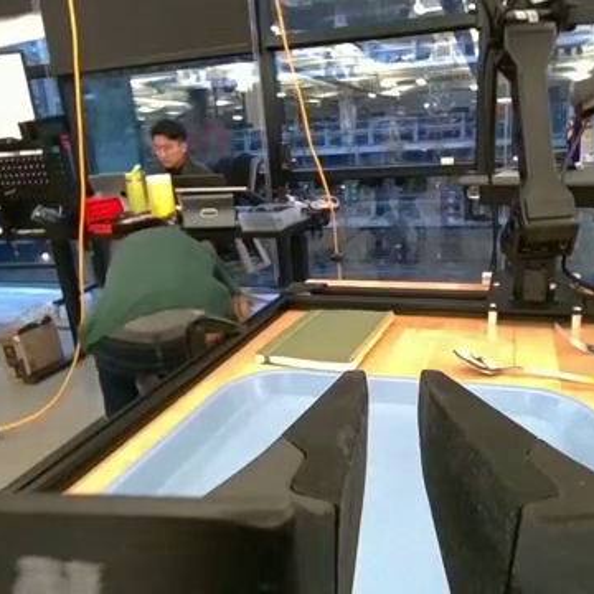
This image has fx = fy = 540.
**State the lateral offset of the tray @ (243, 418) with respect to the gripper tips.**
left by 10.4 cm

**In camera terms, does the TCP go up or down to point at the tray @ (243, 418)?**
down

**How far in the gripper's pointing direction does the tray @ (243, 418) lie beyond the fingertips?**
about 34.0 cm

